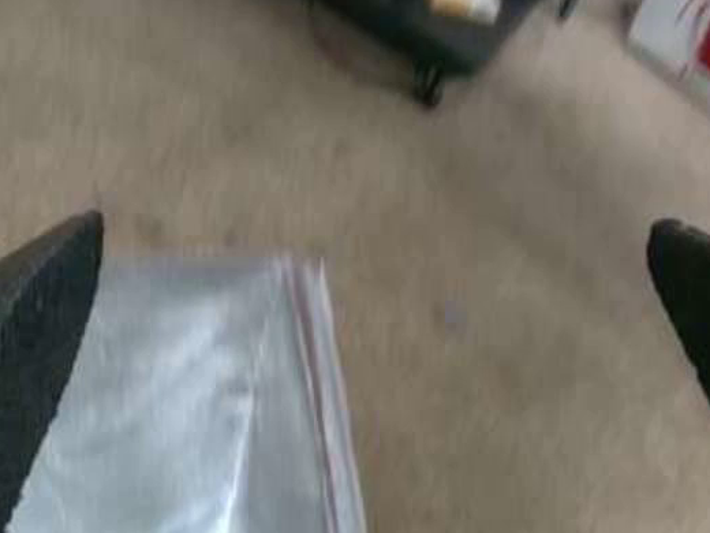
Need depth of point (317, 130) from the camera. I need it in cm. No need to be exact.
The camera is separated from point (317, 130) by 76 cm.
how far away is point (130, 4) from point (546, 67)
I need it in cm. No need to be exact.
A string stretched from point (546, 67) to point (130, 4) would measure 62 cm.
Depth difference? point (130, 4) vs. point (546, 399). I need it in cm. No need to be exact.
The depth offset of point (130, 4) relative to point (546, 399) is 19 cm.
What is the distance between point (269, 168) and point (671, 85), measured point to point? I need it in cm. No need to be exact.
Taking depth into account, point (269, 168) and point (671, 85) are 77 cm apart.
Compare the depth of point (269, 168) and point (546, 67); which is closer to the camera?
The nearer to the camera, of point (269, 168) and point (546, 67), is point (269, 168).
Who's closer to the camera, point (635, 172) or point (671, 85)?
Of point (635, 172) and point (671, 85), the shallower in depth is point (635, 172).
